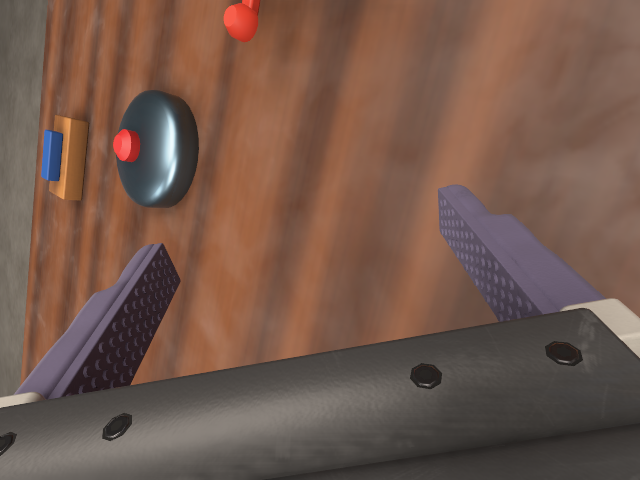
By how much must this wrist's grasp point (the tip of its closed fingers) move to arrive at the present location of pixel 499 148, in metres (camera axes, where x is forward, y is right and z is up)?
(0.035, 0.098, 0.045)

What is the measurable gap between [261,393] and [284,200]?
221mm

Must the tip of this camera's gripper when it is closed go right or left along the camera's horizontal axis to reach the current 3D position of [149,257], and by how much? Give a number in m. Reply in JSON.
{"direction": "left", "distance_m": 0.057}

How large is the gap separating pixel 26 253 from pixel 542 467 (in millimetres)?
4017

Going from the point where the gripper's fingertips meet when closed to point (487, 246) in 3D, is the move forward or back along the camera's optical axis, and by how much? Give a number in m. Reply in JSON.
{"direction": "back", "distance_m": 0.047}

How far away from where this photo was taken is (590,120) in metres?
0.17

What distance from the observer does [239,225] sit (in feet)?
1.00

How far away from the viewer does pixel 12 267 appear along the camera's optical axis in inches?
134.10

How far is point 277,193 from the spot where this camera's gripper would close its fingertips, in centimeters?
13.2

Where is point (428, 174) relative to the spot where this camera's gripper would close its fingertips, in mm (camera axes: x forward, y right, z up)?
(57, 68, 35)

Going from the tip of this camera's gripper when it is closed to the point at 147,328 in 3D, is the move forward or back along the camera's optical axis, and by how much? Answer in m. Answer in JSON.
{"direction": "back", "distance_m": 0.024}

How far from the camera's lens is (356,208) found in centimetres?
23.8

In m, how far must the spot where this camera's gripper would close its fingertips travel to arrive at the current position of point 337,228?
0.10

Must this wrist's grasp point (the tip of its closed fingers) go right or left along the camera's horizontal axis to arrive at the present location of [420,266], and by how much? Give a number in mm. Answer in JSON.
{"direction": "right", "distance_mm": 65}

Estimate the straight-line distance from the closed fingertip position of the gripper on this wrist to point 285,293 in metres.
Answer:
0.13

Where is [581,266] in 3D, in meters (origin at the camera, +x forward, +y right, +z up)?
(0.168, 0.118, -0.012)

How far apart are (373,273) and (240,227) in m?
0.12

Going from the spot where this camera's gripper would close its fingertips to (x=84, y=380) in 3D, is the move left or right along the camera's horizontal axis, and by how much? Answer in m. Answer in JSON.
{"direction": "left", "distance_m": 0.053}

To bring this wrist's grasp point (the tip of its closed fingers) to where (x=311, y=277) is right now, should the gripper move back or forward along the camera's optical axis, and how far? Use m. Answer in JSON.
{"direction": "forward", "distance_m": 0.108}

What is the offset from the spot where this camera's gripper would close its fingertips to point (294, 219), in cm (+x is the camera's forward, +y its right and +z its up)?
(11.6, -1.1, 1.3)
